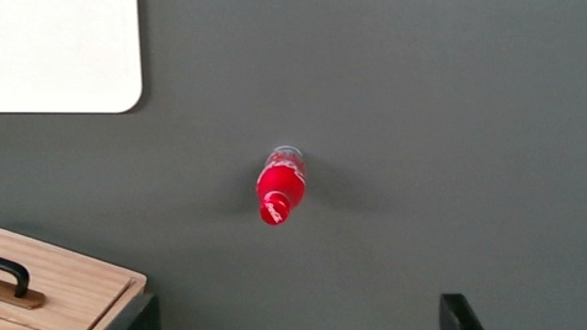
From the fingertips, the distance to the bottle @ column 282, row 179 comes to 33.7 cm.
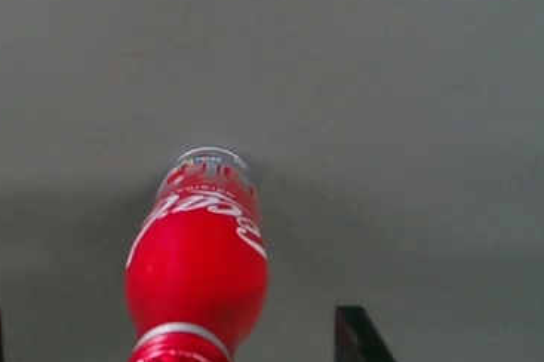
From the fingertips, the distance to the bottle comes to 2.0 cm.
